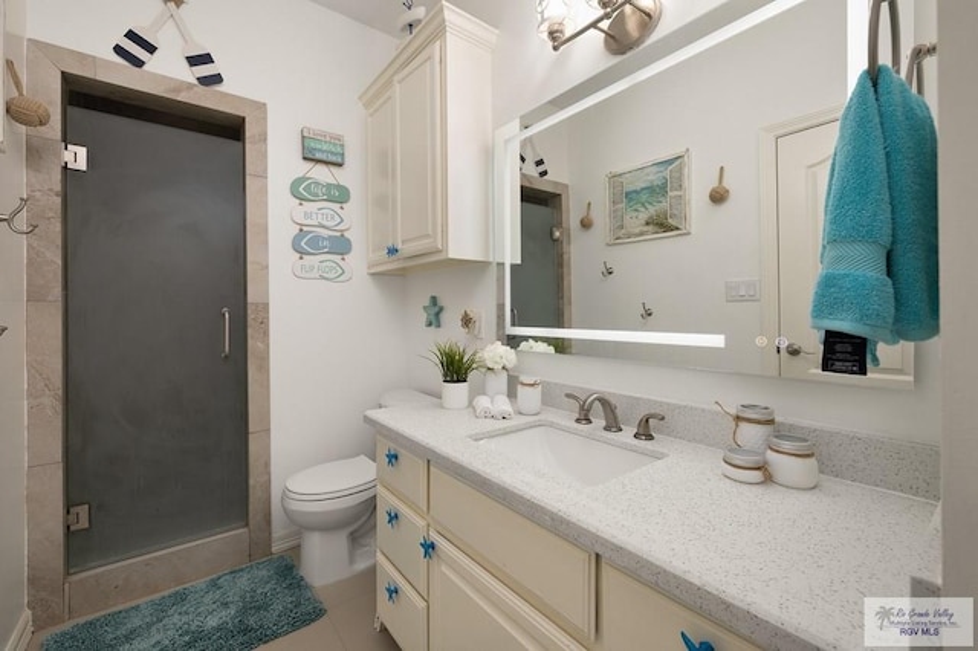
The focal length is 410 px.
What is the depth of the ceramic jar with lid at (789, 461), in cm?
83.3
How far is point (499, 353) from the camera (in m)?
1.53
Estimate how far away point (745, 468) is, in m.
0.86
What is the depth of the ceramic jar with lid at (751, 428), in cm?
93.4
